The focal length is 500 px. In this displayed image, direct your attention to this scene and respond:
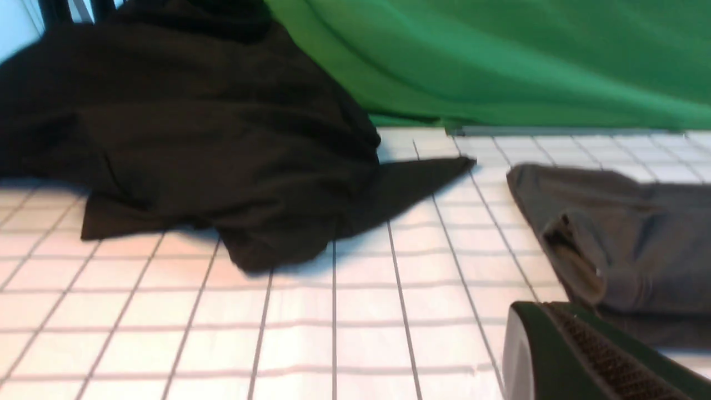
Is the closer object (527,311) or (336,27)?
(527,311)

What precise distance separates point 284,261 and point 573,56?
1.434 feet

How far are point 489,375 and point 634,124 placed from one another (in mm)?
463

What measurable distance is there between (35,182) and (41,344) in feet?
0.840

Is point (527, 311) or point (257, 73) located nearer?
point (527, 311)

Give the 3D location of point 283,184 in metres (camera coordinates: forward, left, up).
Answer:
(0.359, 0.054, 0.015)

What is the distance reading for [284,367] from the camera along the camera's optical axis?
0.983 feet

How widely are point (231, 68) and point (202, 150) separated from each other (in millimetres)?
93

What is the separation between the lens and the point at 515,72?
1.949ft

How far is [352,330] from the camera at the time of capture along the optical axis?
0.327 metres

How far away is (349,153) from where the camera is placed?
0.456m

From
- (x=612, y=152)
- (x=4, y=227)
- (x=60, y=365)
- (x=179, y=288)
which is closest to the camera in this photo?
(x=60, y=365)

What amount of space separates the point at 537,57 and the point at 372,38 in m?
0.195

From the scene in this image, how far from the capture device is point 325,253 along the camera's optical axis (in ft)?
1.316

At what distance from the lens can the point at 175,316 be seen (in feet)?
1.106

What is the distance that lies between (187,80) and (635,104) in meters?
0.513

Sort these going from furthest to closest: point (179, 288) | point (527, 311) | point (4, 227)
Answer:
point (4, 227)
point (179, 288)
point (527, 311)

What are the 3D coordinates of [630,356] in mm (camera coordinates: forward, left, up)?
(93, -50, -28)

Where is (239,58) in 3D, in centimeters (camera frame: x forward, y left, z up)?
(44.8, 10.5, 13.2)

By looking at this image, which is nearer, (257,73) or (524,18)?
(257,73)

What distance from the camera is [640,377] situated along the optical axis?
0.087 m

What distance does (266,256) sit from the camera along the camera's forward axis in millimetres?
365

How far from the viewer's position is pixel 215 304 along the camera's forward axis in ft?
1.143
